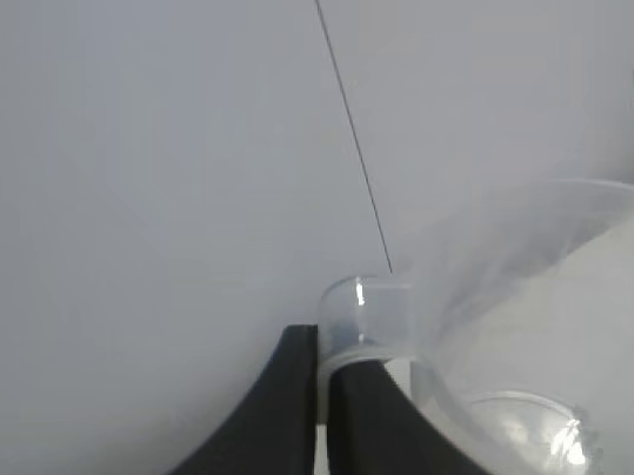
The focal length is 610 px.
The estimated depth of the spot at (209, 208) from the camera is 49.2 cm.
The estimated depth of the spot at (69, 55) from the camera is 40.0 cm.
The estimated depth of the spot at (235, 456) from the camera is 7.6 cm.
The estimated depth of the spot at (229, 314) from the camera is 54.5 cm.
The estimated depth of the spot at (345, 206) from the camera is 56.1 cm.
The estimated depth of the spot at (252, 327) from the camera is 56.3 cm.
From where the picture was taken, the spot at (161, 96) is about 43.9 cm away.
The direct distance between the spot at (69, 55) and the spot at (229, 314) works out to 25.1 cm.
